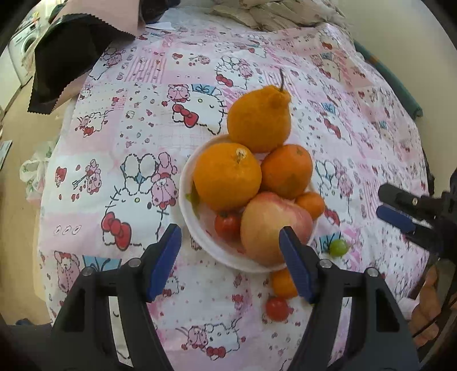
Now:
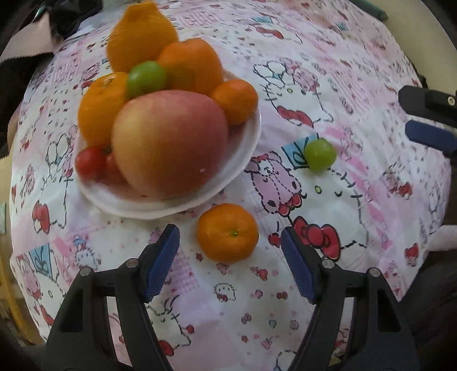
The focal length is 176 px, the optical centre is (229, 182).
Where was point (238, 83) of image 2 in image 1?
[317, 198]
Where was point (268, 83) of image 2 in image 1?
[322, 183]
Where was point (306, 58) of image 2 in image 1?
[351, 165]
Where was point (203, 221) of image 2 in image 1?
[276, 277]
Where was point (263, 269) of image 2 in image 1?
[291, 307]
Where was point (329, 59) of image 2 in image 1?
[365, 165]
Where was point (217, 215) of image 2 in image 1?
[286, 276]
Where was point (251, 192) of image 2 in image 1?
hidden
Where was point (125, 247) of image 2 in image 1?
[213, 282]
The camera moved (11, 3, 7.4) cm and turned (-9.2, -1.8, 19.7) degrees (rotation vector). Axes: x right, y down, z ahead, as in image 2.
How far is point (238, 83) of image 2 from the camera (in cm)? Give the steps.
Match in image 1: (317, 198)
Lens distortion: too large to triangulate
Estimated depth ≈ 13.1 cm
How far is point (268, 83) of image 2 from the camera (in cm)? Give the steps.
Match in image 1: (322, 183)
Lens distortion: too large to triangulate
Estimated depth ≈ 20.7 cm
